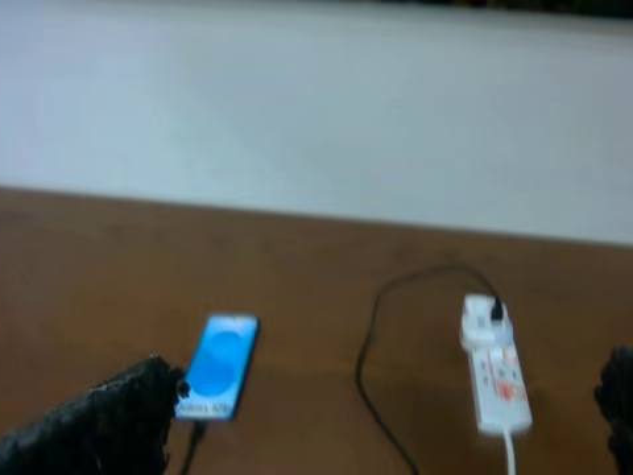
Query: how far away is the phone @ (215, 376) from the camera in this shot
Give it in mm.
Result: approximately 551 millimetres
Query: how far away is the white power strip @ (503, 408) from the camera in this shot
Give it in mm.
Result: approximately 523 millimetres
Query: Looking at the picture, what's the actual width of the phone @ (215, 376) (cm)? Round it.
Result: approximately 7 centimetres
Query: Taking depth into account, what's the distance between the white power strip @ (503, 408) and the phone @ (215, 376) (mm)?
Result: approximately 365 millimetres
